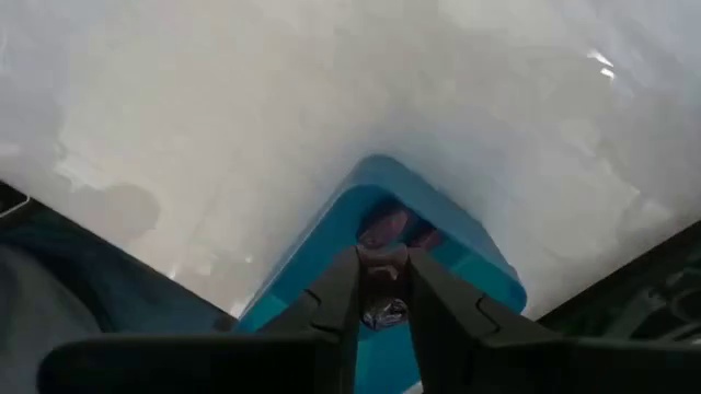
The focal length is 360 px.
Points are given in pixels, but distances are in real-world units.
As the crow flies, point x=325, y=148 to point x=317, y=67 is 5.4 centimetres.
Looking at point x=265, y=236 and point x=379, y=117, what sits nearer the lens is point x=379, y=117.
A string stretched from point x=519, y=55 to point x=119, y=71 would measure 26.0 centimetres.
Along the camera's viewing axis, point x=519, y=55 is 20.1 centimetres out.
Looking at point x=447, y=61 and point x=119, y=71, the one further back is point x=119, y=71.
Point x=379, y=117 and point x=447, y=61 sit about 5.3 centimetres from each other.
